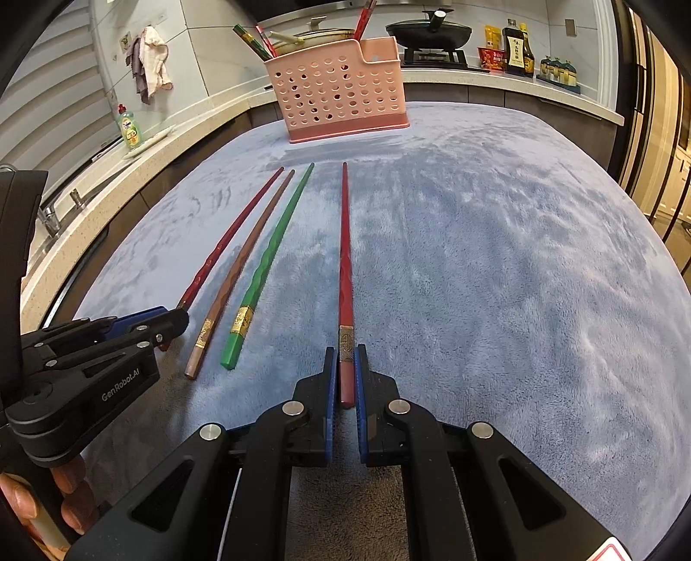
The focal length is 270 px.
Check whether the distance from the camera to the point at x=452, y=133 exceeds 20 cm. Yes
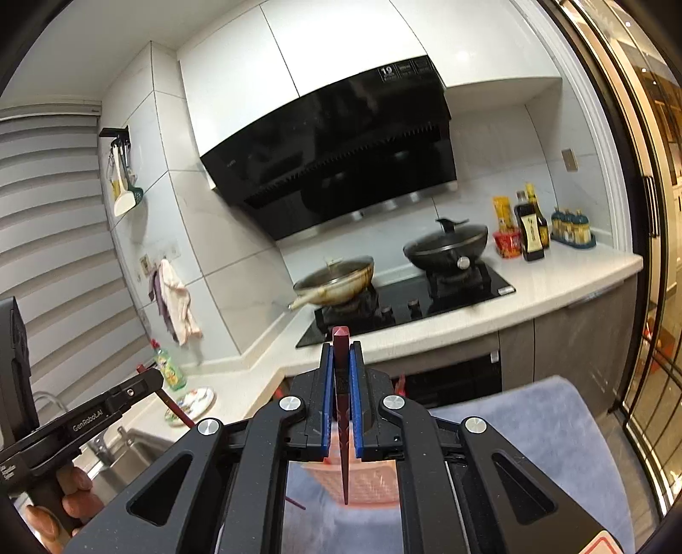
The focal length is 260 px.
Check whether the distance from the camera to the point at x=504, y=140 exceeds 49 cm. Yes
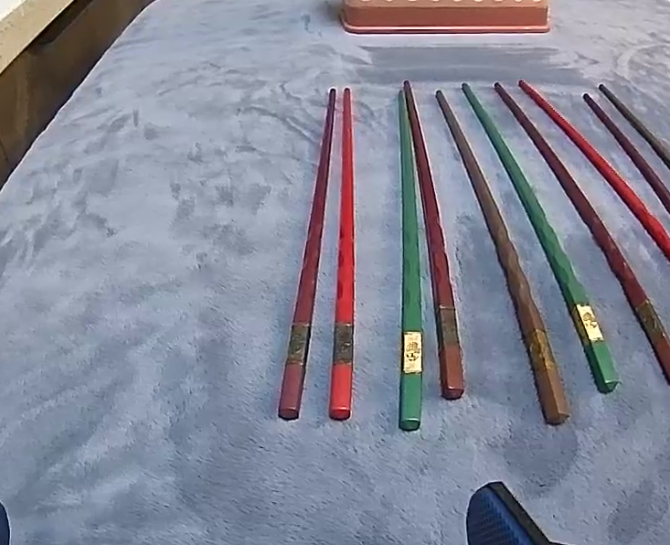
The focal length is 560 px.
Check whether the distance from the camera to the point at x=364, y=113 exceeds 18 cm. Yes
